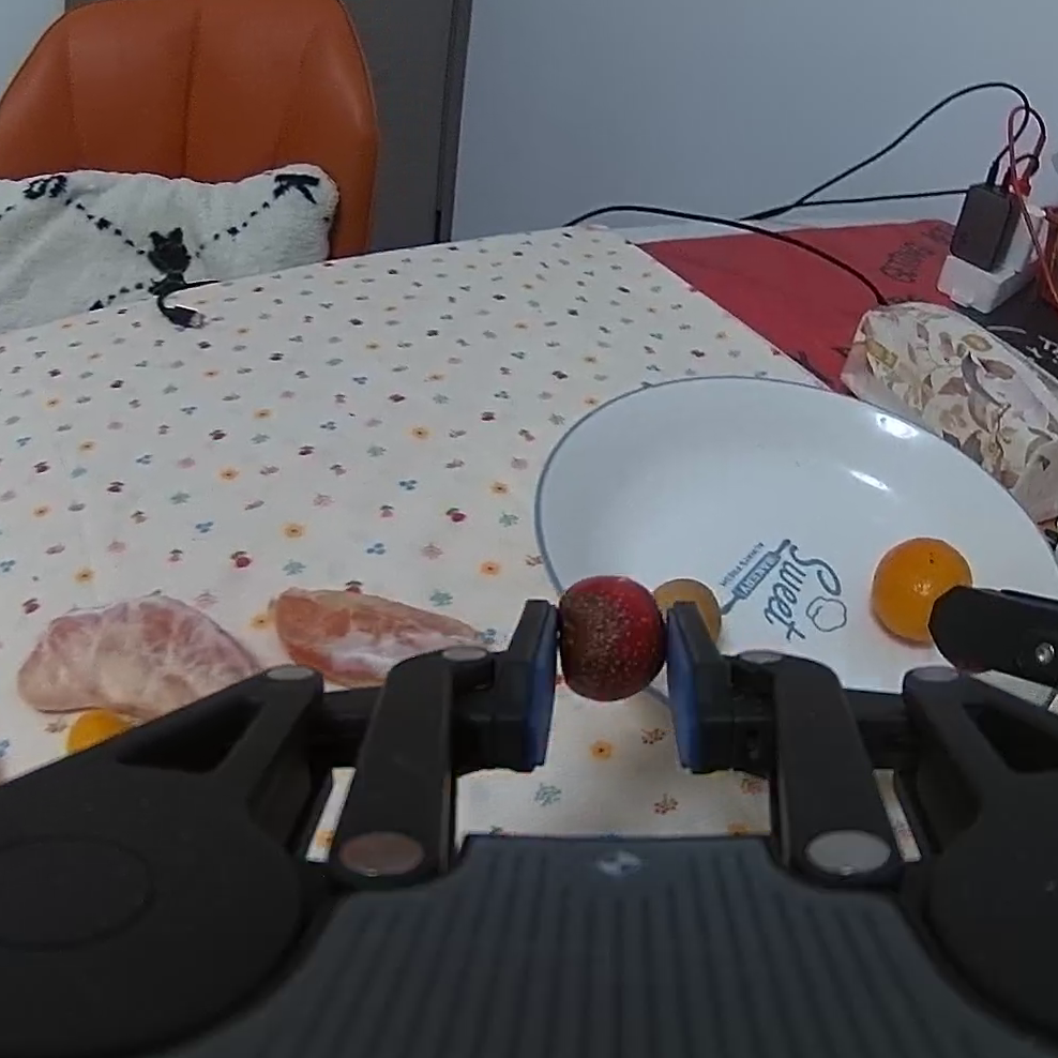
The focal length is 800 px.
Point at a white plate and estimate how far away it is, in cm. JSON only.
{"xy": [770, 492], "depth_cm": 34.3}
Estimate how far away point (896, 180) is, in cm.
90.5
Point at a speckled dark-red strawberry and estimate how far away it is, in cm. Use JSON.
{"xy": [609, 617], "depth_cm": 14.9}
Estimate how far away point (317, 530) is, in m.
0.295
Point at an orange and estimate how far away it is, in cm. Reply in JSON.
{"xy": [919, 569], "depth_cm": 27.4}
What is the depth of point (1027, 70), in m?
0.721
